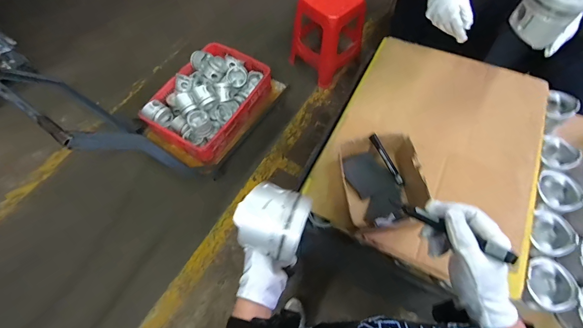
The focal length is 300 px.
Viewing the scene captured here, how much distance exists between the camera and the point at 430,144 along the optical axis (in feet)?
2.389

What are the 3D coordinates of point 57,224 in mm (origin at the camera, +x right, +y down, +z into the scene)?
(-1137, 295, 1441)

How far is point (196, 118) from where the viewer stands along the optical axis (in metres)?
1.425

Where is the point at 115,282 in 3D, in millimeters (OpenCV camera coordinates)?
(-1003, 675, 1679)

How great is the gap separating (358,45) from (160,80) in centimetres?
126.5

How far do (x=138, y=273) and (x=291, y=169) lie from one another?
3.595 feet

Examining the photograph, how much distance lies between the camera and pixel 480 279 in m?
0.305

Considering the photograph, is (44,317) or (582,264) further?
(44,317)

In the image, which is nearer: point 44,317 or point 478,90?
point 478,90

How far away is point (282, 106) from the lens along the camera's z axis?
66.35 inches

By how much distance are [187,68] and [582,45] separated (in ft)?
5.200

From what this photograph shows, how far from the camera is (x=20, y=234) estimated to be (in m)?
1.331

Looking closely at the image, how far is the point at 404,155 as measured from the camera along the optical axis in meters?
0.669

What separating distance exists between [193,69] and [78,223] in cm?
97.1

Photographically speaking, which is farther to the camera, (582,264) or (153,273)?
(153,273)

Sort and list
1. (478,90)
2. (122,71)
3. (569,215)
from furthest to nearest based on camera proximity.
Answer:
(122,71)
(478,90)
(569,215)

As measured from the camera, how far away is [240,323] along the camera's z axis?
15.71 inches

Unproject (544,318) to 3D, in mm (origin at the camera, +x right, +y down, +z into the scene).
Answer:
(575, 353, 672)

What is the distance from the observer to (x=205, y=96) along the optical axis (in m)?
1.368

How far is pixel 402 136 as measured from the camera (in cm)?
66.1

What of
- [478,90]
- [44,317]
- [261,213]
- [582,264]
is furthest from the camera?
[44,317]

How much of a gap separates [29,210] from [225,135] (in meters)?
0.944

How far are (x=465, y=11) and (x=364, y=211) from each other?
537 mm
